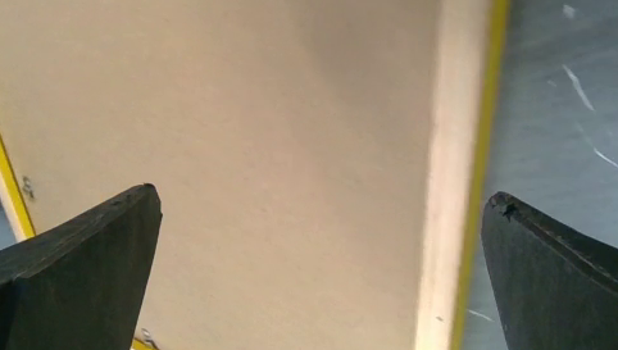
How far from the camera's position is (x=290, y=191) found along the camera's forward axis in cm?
26.8

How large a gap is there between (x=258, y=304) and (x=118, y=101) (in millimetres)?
140

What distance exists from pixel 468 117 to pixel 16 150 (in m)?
0.336

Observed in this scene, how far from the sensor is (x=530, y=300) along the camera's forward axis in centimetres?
11.5

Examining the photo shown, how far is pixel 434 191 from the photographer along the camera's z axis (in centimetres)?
22.2

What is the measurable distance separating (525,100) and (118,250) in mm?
136

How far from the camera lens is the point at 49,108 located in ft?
1.142

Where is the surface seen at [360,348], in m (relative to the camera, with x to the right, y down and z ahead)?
(0.028, 0.091, 0.298)

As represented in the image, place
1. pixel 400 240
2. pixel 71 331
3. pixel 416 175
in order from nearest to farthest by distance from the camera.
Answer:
pixel 71 331 < pixel 416 175 < pixel 400 240

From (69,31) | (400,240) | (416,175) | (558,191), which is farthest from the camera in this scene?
(69,31)

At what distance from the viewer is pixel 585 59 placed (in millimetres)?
167

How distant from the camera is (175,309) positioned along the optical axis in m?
0.388

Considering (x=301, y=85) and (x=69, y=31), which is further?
(x=69, y=31)

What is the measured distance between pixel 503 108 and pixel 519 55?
20 mm

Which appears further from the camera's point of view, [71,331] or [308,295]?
[308,295]

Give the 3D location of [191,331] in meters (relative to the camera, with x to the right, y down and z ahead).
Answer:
(-0.080, 0.106, 0.390)

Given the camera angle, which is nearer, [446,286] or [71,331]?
[71,331]

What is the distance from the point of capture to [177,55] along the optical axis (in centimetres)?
26.3

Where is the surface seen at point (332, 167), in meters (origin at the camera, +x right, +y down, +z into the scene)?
(0.011, -0.004, 0.245)

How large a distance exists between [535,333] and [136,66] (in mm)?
233

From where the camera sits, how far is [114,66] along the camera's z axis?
0.292m

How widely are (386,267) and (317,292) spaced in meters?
0.052

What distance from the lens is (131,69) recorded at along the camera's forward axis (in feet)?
0.938
